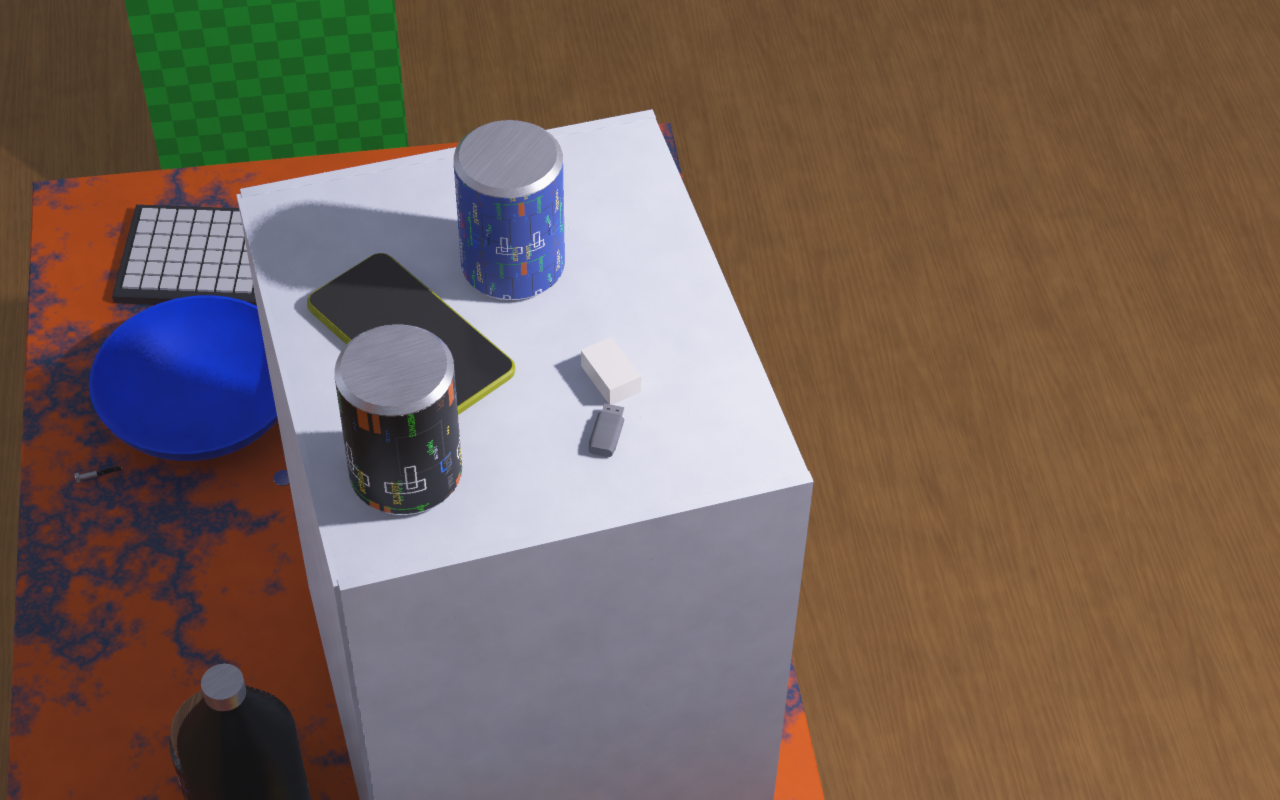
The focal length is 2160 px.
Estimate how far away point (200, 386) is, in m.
2.113
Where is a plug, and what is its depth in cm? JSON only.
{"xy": [606, 430], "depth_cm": 143.4}
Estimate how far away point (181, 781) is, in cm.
177.9
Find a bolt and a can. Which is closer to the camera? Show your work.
Bolt: pixel (95, 473), depth: about 204.0 cm
Can: pixel (399, 418), depth: about 131.7 cm
Depths: 131.7 < 204.0
Closer: can
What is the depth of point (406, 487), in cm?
137.1
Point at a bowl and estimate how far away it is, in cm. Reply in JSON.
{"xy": [186, 379], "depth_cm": 211.9}
